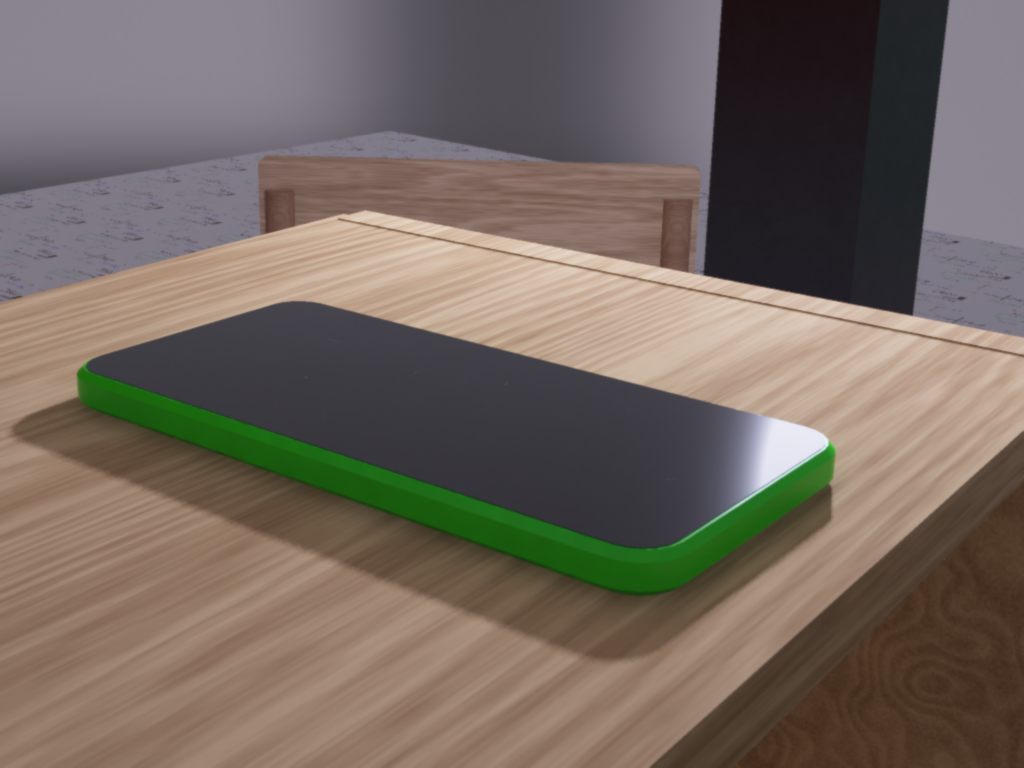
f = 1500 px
how far point column 933, row 688 from the phone @ column 472, row 439
Round it.
The distance of point column 933, row 688 from the phone @ column 472, row 439 is about 0.18 metres.
When you look at this picture and think about how far things are from the camera, which would you say is nearer, point column 153, row 594 or the phone @ column 472, row 439?
Depth-wise, of point column 153, row 594 and the phone @ column 472, row 439, the nearer is point column 153, row 594.
Work out how far point column 867, row 296 is from the camera's viewpoint. Round it.
Point column 867, row 296 appears at a camera distance of 3.38 metres.
Report the depth value at point column 933, row 688. Round it.
The camera sees point column 933, row 688 at a depth of 0.39 metres.
From where this photo was taken, how far away is point column 735, row 273? Round it.
The camera's distance to point column 735, row 273 comes out to 3.51 metres.
